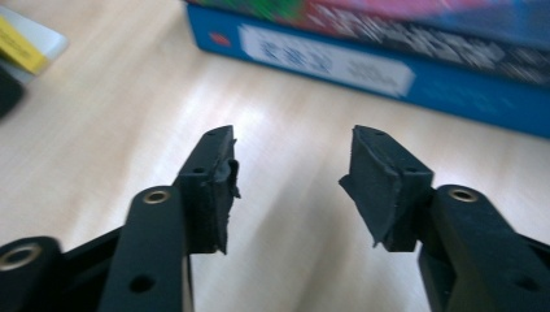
### What is the maximum extent of the white label? Report lengths in centimetres.
8.7 cm

### Pick the farther one: the blue book at pixel (502,102) or the yellow book at pixel (17,50).
The yellow book

